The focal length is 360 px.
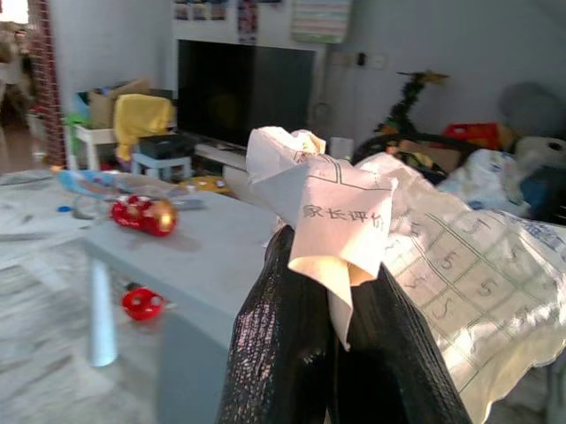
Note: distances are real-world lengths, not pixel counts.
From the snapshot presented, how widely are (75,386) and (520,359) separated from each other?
1247 mm

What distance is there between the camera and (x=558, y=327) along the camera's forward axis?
0.339 feet

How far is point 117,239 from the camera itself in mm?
935

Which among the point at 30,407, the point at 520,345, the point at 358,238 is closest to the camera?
the point at 358,238

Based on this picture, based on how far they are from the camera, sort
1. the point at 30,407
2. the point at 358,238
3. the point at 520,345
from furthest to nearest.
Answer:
the point at 30,407 > the point at 520,345 > the point at 358,238

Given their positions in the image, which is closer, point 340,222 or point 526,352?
point 340,222

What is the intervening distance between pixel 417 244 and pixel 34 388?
128.2cm

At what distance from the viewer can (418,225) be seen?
118mm

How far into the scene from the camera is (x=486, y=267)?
0.11 meters

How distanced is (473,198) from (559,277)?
3.521 feet

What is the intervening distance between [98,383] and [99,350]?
9.4cm

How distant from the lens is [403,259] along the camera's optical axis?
0.11 meters

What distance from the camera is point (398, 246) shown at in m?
0.11

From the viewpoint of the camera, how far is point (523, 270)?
0.359 feet

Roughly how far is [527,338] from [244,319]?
89 mm

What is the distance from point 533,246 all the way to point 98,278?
1.06m

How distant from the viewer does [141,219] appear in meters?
0.95

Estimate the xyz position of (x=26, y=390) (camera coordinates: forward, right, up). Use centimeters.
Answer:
(101.4, -72.0, -51.2)

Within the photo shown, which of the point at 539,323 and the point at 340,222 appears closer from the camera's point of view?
the point at 340,222

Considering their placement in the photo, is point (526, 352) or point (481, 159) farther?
point (481, 159)

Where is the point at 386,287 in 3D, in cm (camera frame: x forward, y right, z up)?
(6.4, 1.9, -1.4)

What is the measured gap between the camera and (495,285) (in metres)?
0.11

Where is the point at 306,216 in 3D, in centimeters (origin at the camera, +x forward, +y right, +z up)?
(6.8, 0.5, -0.1)
